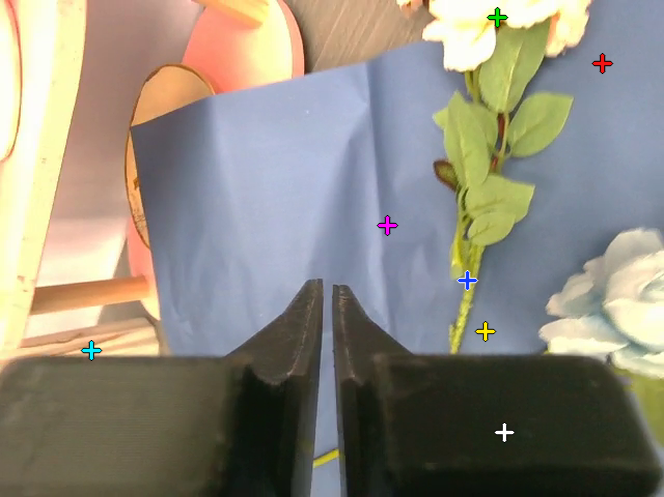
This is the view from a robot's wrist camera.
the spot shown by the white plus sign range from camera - 3 cm
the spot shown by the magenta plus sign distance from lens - 31 cm
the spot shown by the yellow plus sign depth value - 26 cm
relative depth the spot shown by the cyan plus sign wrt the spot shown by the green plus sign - 28 cm
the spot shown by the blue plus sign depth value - 26 cm
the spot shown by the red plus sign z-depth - 21 cm
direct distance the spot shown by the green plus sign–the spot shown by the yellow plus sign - 18 cm
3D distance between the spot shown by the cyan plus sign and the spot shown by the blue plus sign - 47 cm
